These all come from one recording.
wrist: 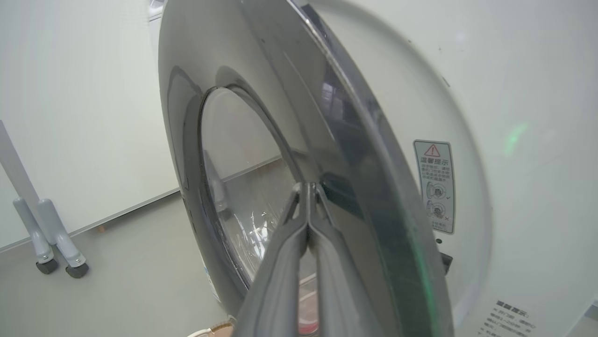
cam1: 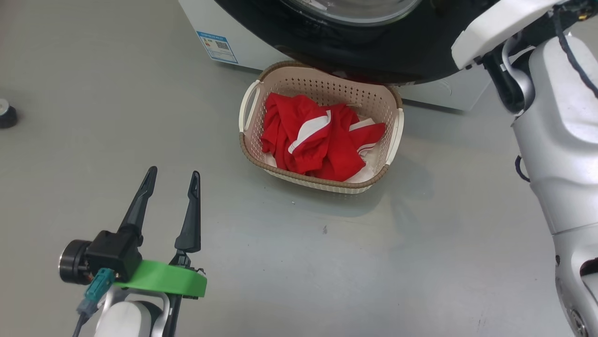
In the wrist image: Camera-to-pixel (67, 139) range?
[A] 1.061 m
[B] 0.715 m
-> B
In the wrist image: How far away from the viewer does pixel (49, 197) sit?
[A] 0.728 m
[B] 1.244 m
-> A
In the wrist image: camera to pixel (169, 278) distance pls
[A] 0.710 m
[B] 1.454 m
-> A
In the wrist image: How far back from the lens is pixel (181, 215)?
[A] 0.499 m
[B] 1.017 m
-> B
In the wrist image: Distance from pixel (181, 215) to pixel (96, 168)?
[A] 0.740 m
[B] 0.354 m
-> B
